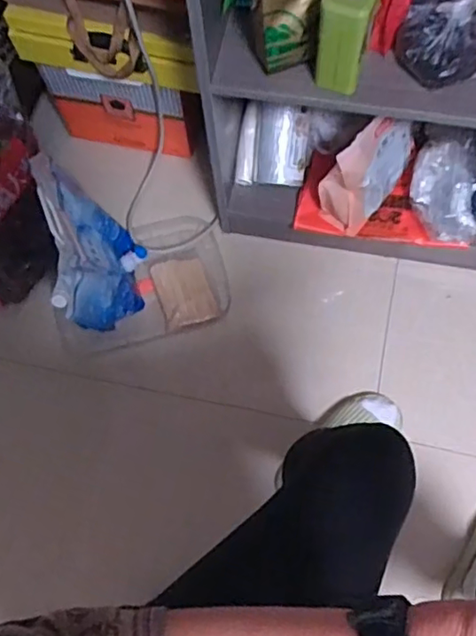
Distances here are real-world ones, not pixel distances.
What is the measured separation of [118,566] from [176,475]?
0.606 ft

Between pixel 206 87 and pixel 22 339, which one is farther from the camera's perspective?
pixel 22 339

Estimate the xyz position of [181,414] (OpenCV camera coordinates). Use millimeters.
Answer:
(-108, 185, 1126)

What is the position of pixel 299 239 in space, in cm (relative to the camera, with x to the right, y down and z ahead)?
(11.7, -14.9, 112.5)

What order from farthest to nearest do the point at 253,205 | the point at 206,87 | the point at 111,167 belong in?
the point at 111,167 > the point at 253,205 > the point at 206,87

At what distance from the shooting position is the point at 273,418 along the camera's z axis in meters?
1.136

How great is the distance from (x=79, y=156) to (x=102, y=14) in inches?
15.88

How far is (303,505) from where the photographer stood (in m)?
0.547

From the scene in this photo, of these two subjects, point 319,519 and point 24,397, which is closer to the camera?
point 319,519

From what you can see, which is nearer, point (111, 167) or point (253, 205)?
point (253, 205)

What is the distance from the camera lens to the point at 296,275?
1176 mm

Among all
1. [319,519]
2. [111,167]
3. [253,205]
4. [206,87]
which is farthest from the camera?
[111,167]

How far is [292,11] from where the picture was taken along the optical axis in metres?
0.733

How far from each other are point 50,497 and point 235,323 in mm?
468

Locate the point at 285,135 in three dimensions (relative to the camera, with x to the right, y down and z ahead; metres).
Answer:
(0.084, -0.319, 1.028)

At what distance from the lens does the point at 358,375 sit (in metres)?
1.101

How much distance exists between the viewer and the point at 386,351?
3.654 ft

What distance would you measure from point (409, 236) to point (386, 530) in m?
0.647

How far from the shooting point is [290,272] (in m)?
1.177

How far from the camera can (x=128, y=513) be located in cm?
108.1

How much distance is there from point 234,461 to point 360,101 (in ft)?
2.214

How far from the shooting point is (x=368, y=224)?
1.081 m

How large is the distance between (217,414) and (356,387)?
10.65 inches
